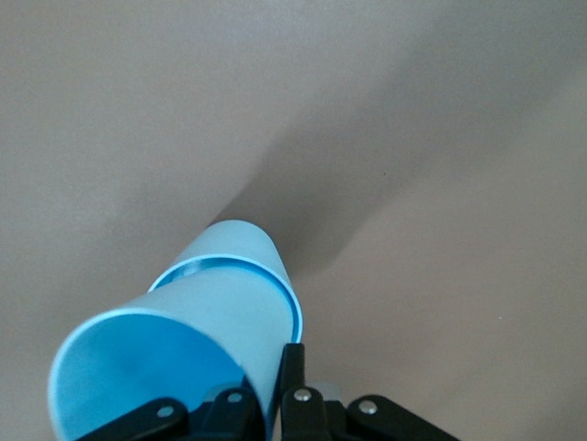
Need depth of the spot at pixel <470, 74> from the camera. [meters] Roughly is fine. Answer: About 0.23m.
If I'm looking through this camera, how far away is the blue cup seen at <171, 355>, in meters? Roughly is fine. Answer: The depth is 0.18m.
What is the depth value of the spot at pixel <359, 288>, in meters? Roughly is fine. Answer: About 0.27m from the camera.
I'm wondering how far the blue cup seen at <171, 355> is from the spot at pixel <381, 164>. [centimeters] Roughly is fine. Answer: The distance is about 16cm.
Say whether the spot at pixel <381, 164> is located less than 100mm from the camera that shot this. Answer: no
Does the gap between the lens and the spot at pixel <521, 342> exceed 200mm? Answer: yes
